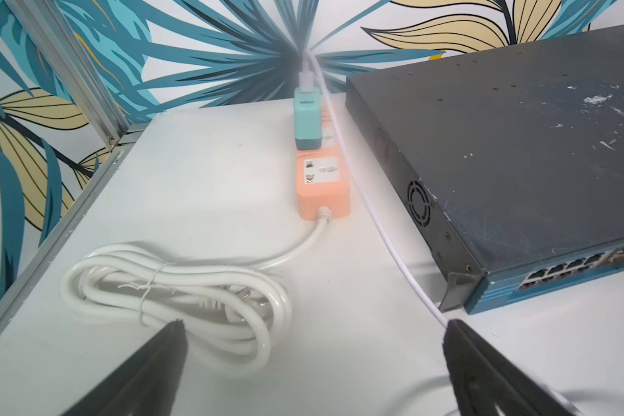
So how far away from us is the orange power strip at (x=320, y=165) in this picture, in cm? Roughly is fine. From where the picture was taken, the orange power strip at (x=320, y=165) is about 26 cm away.
